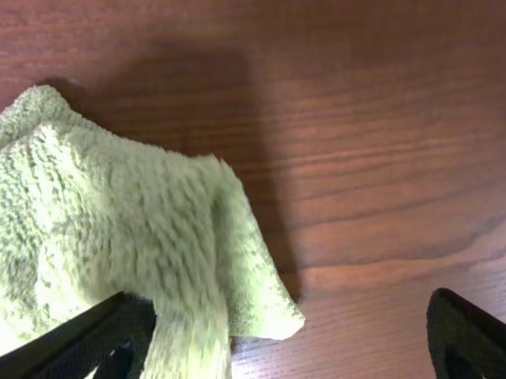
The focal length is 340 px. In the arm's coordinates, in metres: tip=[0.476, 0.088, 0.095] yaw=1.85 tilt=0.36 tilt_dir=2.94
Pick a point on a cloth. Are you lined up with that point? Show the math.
Cloth: at (97, 216)
Spot straight below the gripper: (263, 244)
Error right in the picture ≈ -0.063 m
Error up in the picture ≈ 0.020 m
Picture right, in the arm's axes = (cos(yaw), sin(yaw)) = (cos(1.85), sin(1.85)) = (-0.276, 0.961)
Picture up, in the arm's axes = (-sin(yaw), cos(yaw)) = (-0.961, -0.276)
Move = error right × picture right + error up × picture up = -0.063 × (-0.276, 0.961) + 0.020 × (-0.961, -0.276) = (-0.002, -0.066) m
Target = tip + move = (0.476, 0.088) + (-0.002, -0.066) = (0.474, 0.022) m
Distance to move = √((-0.002)² + (-0.066)²) = 0.066 m
Lined up (within 0.02 m)? 0.066 ≥ 0.02, so no
